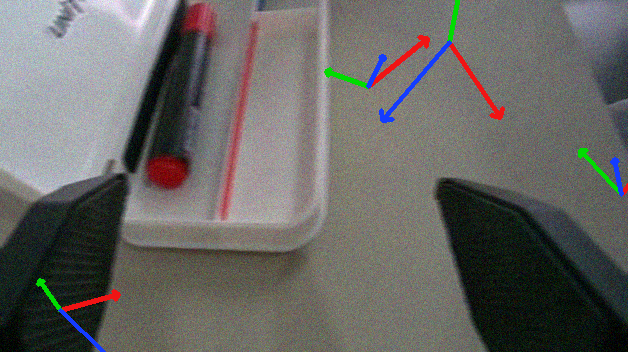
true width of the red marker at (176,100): 0.017 m
